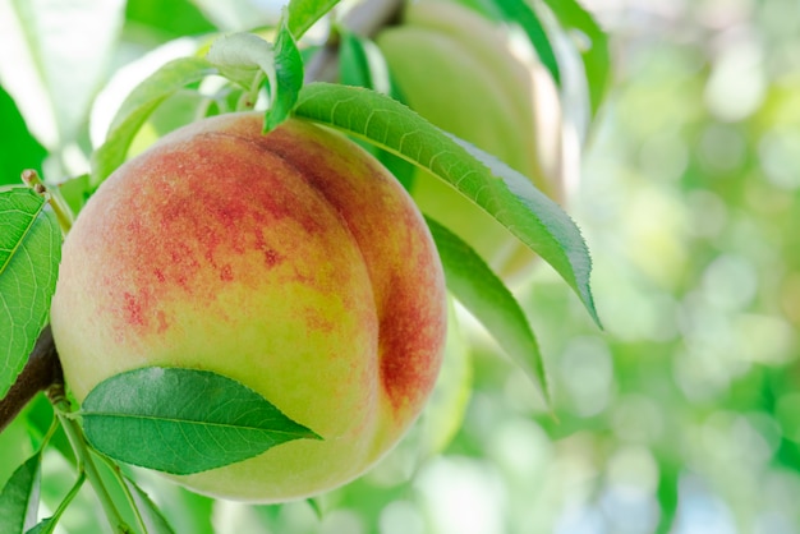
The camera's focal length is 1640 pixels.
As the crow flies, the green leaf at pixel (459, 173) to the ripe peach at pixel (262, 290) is 4.3 cm.
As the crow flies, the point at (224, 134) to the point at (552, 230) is 7.3 cm.
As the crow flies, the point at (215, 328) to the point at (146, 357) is 1.5 cm.
